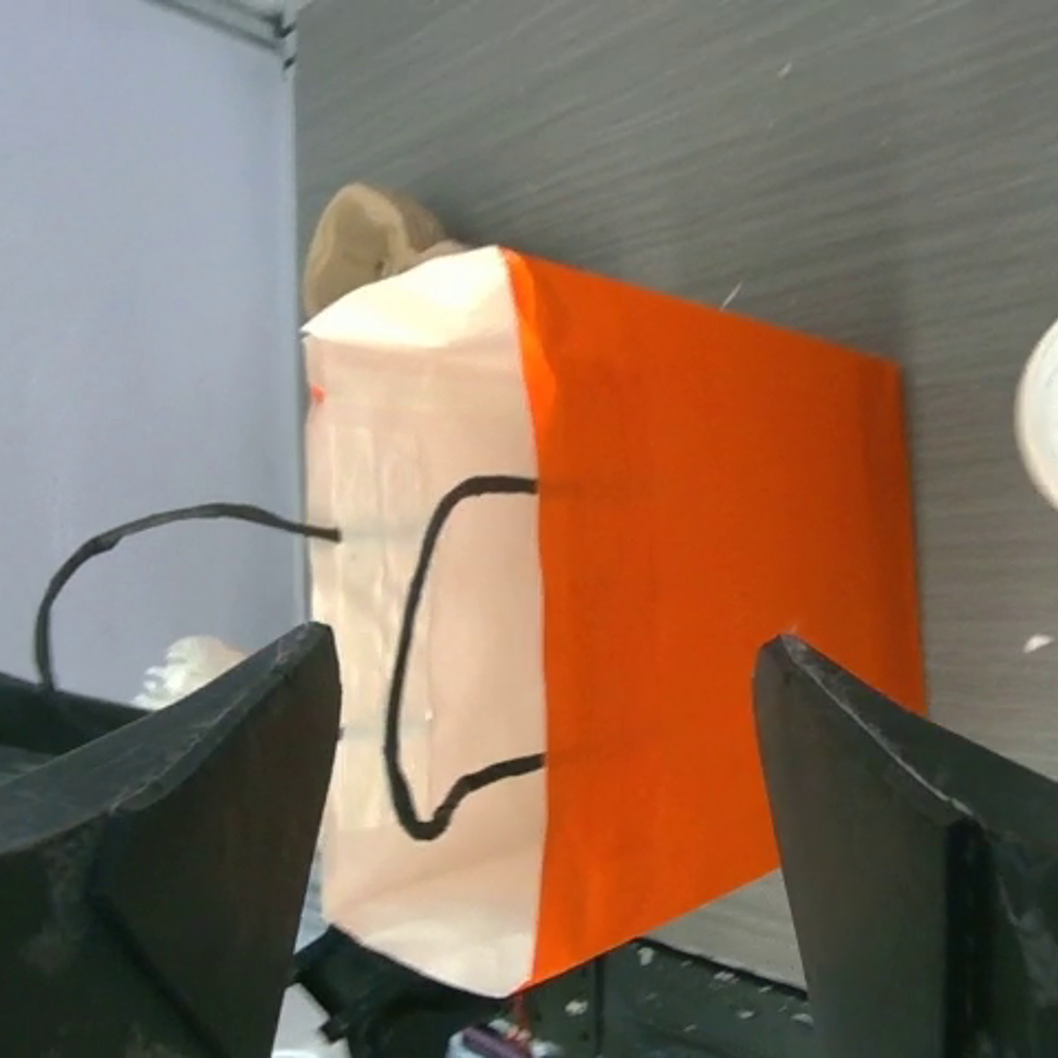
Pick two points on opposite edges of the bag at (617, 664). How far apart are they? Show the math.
Actual size ≈ 20.6 cm
Opposite edges: (602, 278), (628, 939)
Size in the image = sqrt((628 - 602)^2 + (939 - 278)^2) = 662 px
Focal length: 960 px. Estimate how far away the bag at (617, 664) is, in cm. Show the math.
Depth = focal length * actual size / size in the image = 960 * 20.6 / 662 = 29.9 cm
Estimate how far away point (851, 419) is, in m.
0.423
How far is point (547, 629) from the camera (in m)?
0.275
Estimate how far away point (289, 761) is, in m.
0.124
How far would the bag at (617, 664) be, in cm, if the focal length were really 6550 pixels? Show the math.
Depth = focal length * actual size / size in the image = 6550 * 20.6 / 662 = 203.8 cm
